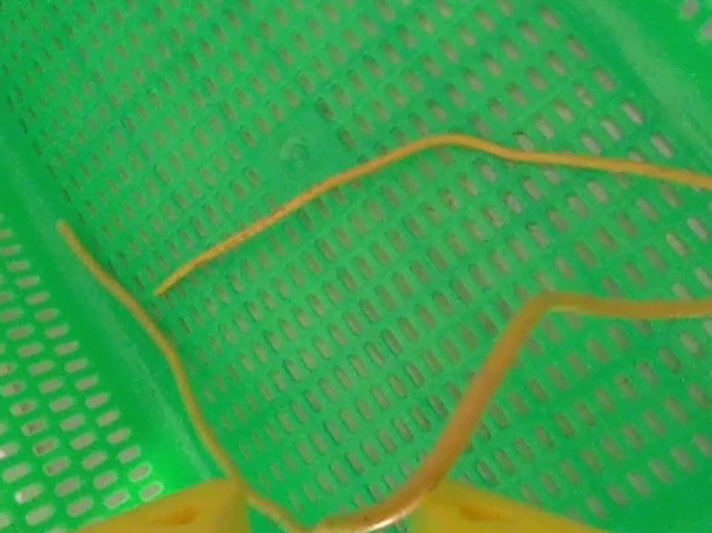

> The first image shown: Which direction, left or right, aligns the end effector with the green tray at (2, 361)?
Left.
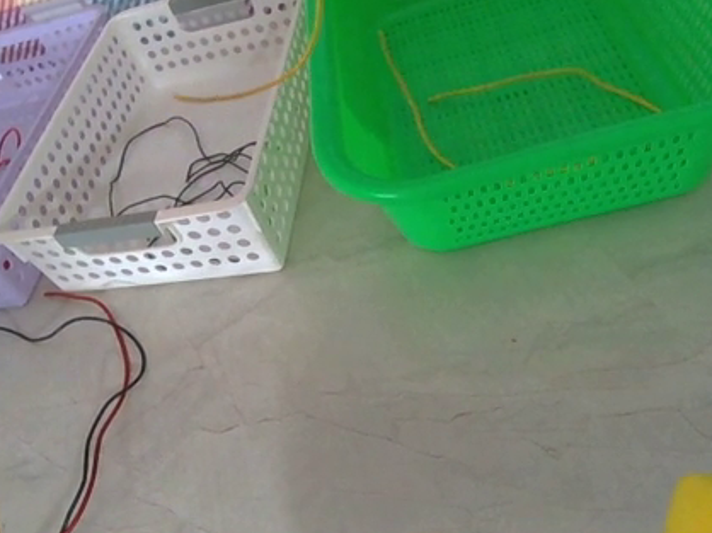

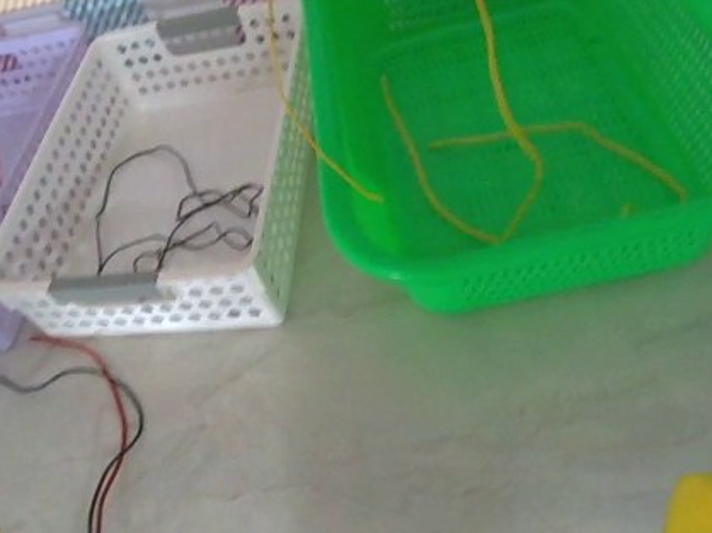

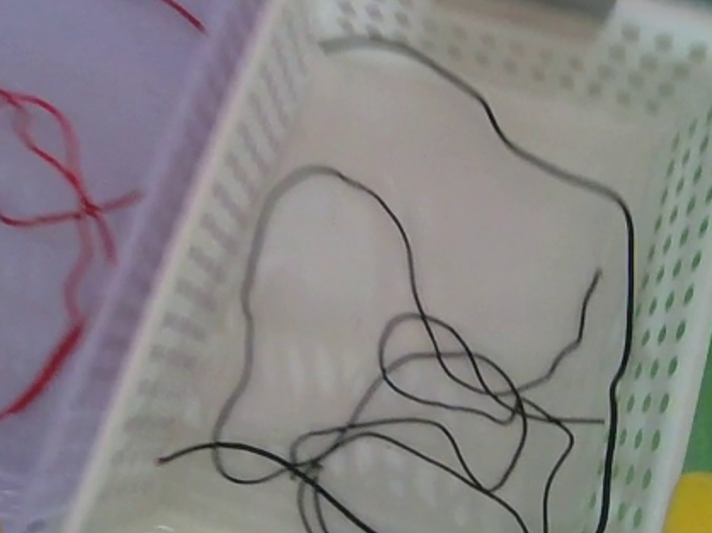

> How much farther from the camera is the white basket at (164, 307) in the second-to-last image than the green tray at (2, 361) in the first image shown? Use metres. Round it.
0.24 m.
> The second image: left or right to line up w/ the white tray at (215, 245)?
Left.
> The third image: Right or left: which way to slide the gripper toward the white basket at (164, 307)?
Left.
